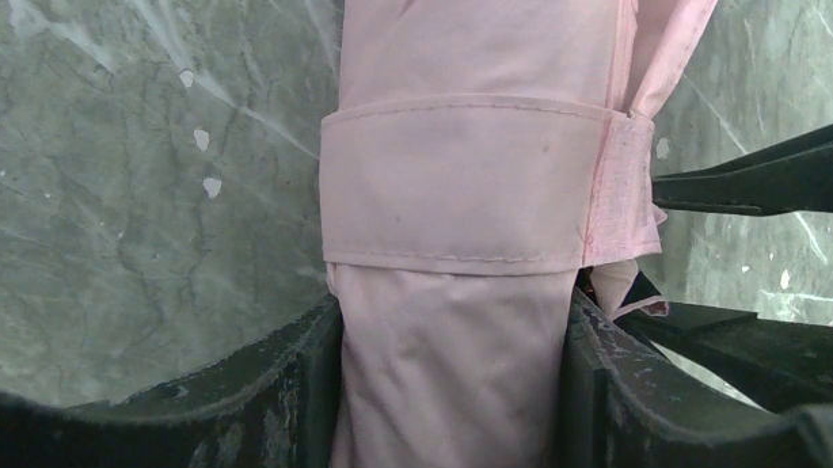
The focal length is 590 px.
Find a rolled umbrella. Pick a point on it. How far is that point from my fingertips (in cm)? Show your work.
Where the fingertips would meet: at (458, 289), depth ≈ 14.9 cm
Rolled umbrella: at (479, 95), depth ≈ 9.7 cm
Forward = object depth − fingertip depth = 9.7 − 14.9 = -5.2 cm
Right of the fingertips ≈ 0.6 cm
Down from the fingertips ≈ -3.8 cm
Distance = √(forward² + right² + down²) = √((-5.2)² + 0.6² + (-3.8)²) = 6.5 cm
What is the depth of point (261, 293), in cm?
14.0
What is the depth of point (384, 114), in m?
0.10
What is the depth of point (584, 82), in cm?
10.3
